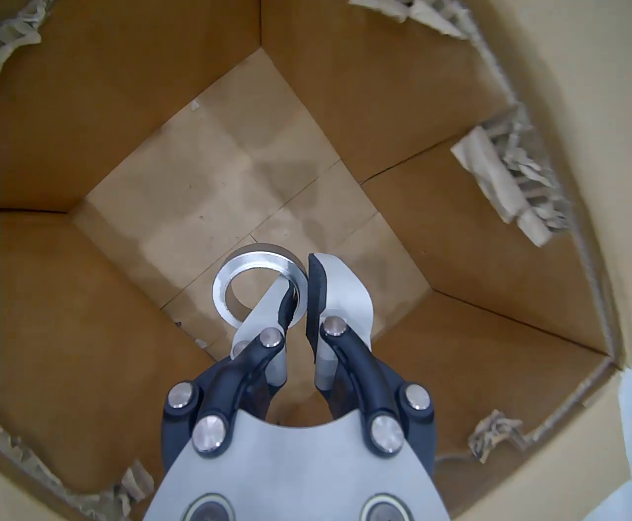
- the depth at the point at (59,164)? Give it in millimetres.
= 154
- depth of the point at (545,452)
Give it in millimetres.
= 113
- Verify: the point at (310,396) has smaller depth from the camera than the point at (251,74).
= No.
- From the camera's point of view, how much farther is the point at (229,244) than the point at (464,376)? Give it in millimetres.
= 59
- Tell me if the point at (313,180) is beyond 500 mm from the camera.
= No.
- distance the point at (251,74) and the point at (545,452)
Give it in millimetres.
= 337
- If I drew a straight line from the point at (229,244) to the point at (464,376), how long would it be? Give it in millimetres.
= 219
